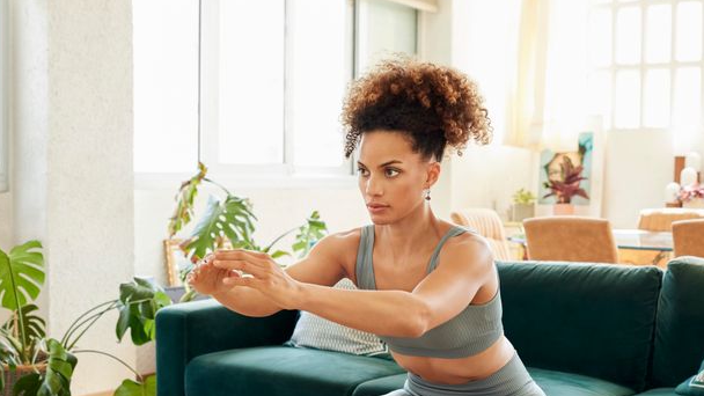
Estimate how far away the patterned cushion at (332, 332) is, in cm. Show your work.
Opposite edges: (289, 342), (383, 343)
True span: about 34.1 cm
Apparent span = sqrt((383 - 289)^2 + (343 - 342)^2) = 94 px
Focal length: about 1080 px
Depth = focal length * true span / apparent span = 1080 * 34.1 / 94 = 391.8 cm
